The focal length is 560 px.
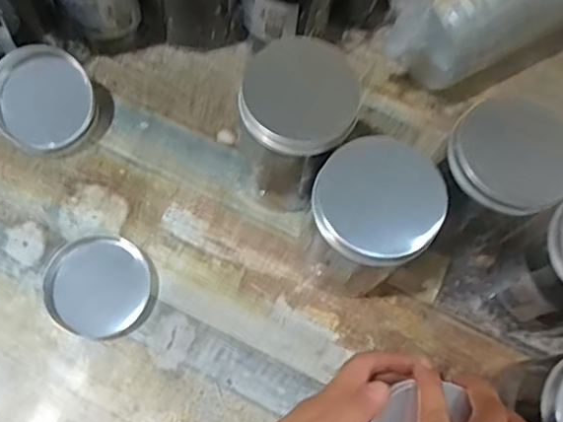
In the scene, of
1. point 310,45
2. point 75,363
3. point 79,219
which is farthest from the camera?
point 79,219

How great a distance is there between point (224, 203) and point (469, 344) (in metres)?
0.267

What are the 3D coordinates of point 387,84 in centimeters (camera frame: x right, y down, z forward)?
(11.5, -13.8, 62.3)

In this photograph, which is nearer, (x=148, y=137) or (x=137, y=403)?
(x=137, y=403)

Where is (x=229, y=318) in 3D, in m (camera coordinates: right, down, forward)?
(-0.049, 0.101, 0.519)

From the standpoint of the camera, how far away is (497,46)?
1.873ft

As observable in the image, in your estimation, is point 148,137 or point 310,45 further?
point 148,137

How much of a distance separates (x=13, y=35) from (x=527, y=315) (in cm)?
53.5

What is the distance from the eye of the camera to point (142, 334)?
0.509 m

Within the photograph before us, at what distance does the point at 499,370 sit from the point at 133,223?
14.39 inches

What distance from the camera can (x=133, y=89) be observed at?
594 millimetres

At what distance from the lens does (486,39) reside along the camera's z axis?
21.90 inches

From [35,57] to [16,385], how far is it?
30.3cm

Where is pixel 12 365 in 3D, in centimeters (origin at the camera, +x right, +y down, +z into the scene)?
(-24.1, 13.8, 48.6)

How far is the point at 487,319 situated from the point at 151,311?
31.7cm

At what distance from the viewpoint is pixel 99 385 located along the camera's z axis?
488 mm

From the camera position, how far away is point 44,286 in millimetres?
511

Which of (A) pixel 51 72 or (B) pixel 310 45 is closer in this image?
(B) pixel 310 45

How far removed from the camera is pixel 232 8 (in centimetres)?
58.4

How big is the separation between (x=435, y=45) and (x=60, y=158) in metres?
0.383

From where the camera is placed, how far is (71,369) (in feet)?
1.597

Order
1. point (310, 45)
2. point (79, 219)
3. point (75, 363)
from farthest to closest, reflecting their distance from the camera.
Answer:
point (79, 219) > point (75, 363) > point (310, 45)

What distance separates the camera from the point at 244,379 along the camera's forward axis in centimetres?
49.9
